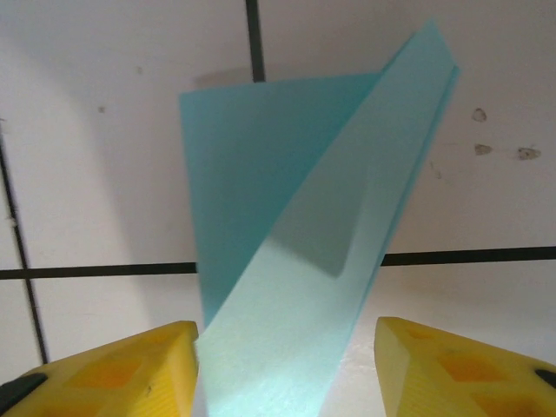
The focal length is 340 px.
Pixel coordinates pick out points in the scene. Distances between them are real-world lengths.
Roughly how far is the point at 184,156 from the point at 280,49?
0.045 metres

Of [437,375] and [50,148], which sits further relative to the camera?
[50,148]

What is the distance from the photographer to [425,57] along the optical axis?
9.6 cm

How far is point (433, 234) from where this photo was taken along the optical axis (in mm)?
104

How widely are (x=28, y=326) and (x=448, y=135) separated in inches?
6.63

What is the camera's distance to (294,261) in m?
0.109

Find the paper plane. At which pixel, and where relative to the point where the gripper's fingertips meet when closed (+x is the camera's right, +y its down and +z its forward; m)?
(321,243), offset (0.012, -0.025, 0.014)

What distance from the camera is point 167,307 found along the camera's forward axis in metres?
0.124

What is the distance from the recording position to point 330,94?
101 mm

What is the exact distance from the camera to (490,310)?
10.5 centimetres

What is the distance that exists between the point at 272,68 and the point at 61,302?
117mm

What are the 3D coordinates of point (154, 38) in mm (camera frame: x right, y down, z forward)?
(-39, -55, 109)

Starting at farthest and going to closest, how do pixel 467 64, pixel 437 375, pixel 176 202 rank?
1. pixel 176 202
2. pixel 467 64
3. pixel 437 375

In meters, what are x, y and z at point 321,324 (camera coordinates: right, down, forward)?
(0.014, 0.037, 0.113)

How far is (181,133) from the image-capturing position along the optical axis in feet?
0.368

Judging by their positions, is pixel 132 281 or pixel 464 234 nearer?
pixel 464 234

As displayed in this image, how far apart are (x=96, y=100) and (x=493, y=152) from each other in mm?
126

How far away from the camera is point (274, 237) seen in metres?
0.109
